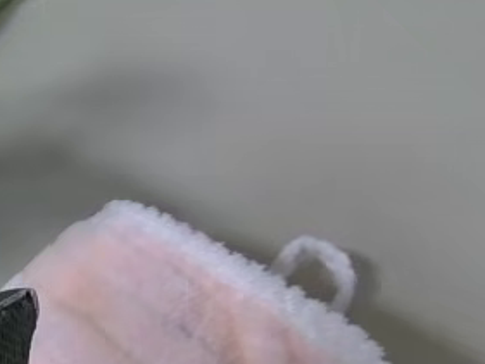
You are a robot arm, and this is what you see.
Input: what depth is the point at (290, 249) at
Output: 22.9cm
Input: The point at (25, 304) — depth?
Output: 9.7cm
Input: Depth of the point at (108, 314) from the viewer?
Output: 22.4cm
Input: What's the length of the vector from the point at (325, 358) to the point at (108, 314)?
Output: 7.7cm
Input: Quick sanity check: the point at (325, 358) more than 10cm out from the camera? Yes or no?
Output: yes
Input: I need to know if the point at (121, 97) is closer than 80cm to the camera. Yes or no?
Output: yes
